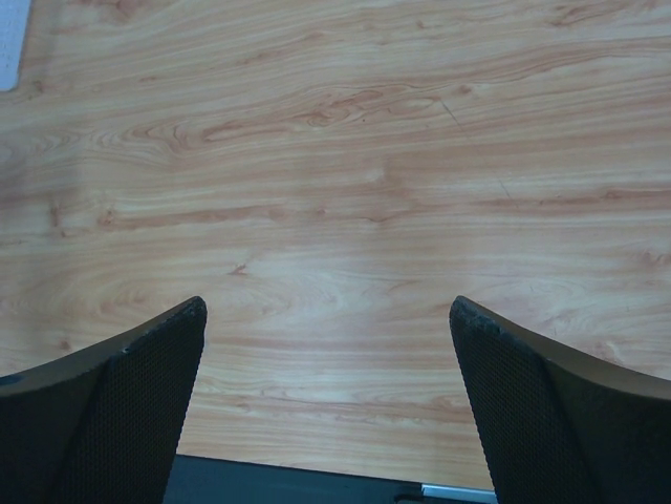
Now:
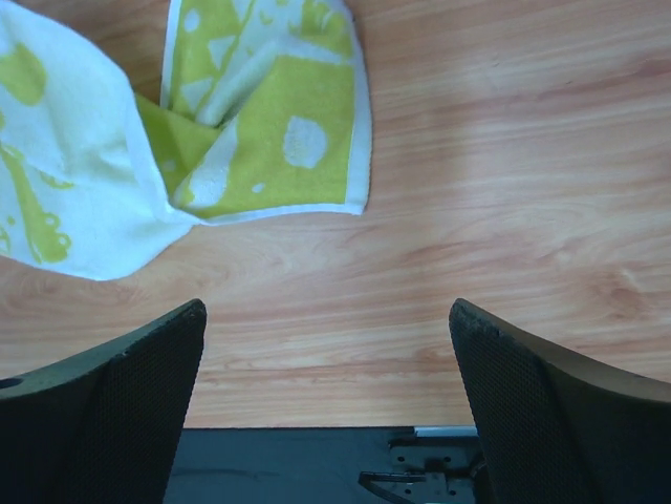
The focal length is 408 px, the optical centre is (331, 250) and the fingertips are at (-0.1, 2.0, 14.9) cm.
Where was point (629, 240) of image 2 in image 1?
[611, 317]
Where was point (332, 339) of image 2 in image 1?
[362, 376]
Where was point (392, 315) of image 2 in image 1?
[417, 359]
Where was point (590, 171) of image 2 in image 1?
[577, 259]
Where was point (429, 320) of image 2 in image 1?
[447, 369]
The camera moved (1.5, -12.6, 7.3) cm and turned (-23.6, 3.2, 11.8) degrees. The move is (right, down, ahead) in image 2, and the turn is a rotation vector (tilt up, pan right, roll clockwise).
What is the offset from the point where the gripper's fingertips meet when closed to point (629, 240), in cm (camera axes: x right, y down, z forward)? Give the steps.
In image 1: (611, 317)
Lens distortion: small
With the camera's turn undone = (611, 317) rotated by (23.6, -3.2, -11.8) degrees = (581, 90)
Shift in y = 90 - 240 = -150 px
Pixels from centre = 90 - 250 = -160 px
Depth = (focal length · move down - pixels from centre · move ahead) / shift = (408 · (-12.6) - (-160) · 7.3) / (-150) = (-5140.8 - (-1168)) / (-150) = -3972.8 / (-150) = 26.5 cm
Right of the camera ≈ 19.7 cm
Down from the camera ≈ -0.6 cm
From the fingertips = (right, down, depth) - fingertips = (19.7, -0.6, 26.5) - (-0.1, 2.0, 14.9) = (19.8, -2.6, 11.6) cm
Between the fingers? no
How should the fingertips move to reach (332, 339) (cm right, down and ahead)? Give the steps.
In image 1: (362, 376)
Lens distortion: small
With the camera's turn undone = (362, 376) rotated by (23.6, -3.2, -11.8) degrees = (345, 199)
Shift in y = 199 - 339 = -140 px
Pixels from centre = 199 - 250 = -51 px
Depth = (focal length · move down - pixels from centre · move ahead) / shift = (408 · (-12.6) - (-51) · 7.3) / (-140) = (-5140.8 - (-372.3)) / (-140) = -4768.5 / (-140) = 34.1 cm
Right of the camera = (x - centre x) · depth / focal length = (332 - 331) · 34.1 / 408 = 0.1 cm
Down from the camera = (y - centre y) · depth / focal length = (339 - 250) · 34.1 / 408 = 7.4 cm
From the fingertips = (right, down, depth) - fingertips = (0.1, 7.4, 34.1) - (-0.1, 2.0, 14.9) = (0.2, 5.4, 19.2) cm
Between the fingers? no
